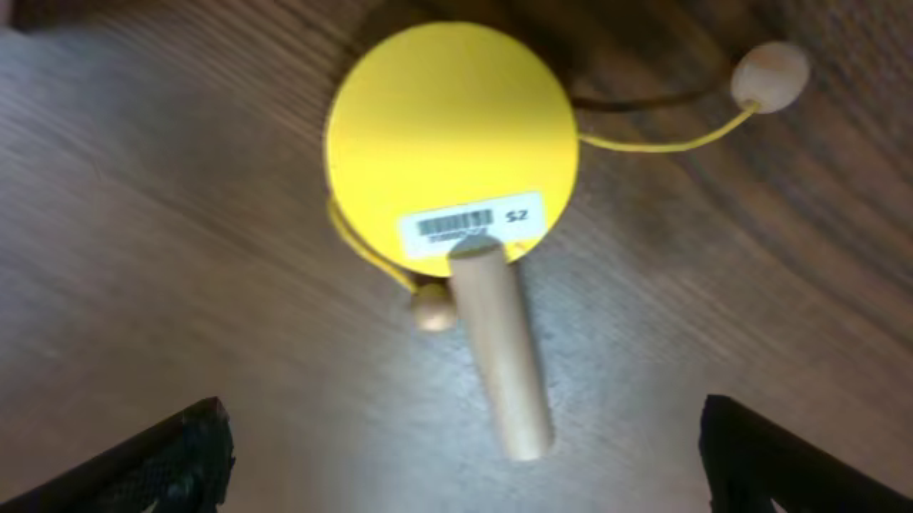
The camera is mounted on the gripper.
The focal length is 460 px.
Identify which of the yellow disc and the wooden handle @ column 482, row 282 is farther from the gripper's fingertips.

The yellow disc.

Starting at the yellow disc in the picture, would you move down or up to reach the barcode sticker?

Down.

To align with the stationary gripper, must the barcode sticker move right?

No.

